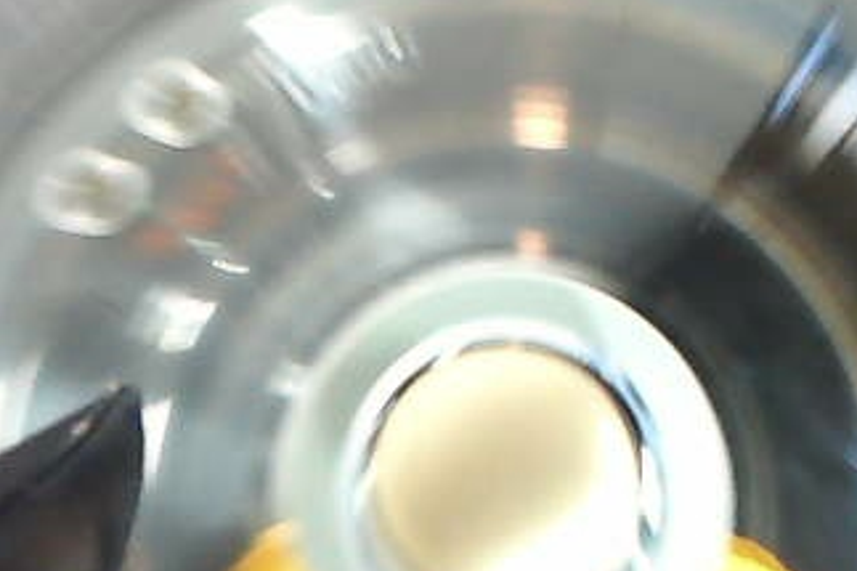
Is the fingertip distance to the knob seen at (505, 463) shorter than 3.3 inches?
yes
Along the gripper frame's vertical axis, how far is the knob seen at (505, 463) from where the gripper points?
1.0 inches down
